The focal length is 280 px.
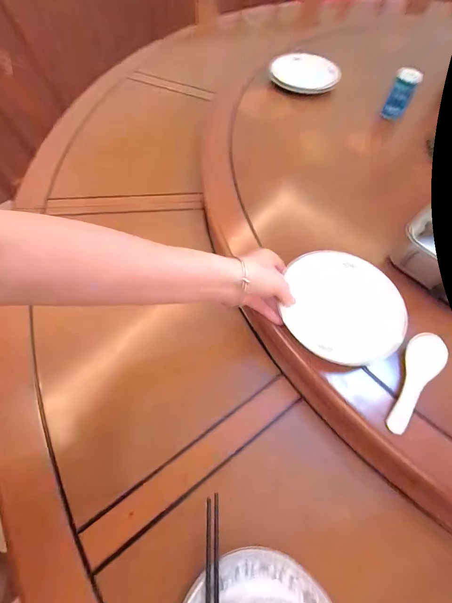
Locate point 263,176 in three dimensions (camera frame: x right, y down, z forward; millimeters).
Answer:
(91, -303, 685)

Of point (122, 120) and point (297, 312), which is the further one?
point (122, 120)

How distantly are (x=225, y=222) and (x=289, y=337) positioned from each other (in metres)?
0.484

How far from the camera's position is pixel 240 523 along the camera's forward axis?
0.446 metres

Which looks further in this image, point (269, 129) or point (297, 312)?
point (269, 129)

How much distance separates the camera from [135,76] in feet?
2.600

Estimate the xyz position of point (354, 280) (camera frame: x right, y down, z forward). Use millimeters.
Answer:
(191, -31, 418)

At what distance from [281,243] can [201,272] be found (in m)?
0.585

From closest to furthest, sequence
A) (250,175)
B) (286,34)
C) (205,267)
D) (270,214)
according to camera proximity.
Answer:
(205,267)
(250,175)
(270,214)
(286,34)

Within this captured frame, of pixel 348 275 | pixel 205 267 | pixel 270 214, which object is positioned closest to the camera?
pixel 205 267

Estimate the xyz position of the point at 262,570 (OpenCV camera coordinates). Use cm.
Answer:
(4.0, 29.5, 30.9)

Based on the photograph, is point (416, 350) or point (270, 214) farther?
point (270, 214)

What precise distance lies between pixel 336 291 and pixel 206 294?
0.676 ft

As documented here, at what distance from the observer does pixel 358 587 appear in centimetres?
41.6

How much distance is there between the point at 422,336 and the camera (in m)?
0.370

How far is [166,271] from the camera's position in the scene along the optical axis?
0.298 metres

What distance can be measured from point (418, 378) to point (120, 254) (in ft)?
1.264

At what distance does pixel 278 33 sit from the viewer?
108.5cm

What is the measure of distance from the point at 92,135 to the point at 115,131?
0.224ft

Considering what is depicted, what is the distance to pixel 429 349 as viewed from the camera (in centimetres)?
36.3

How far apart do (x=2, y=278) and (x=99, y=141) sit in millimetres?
792

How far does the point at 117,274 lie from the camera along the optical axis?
28.2 centimetres

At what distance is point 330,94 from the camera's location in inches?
25.40
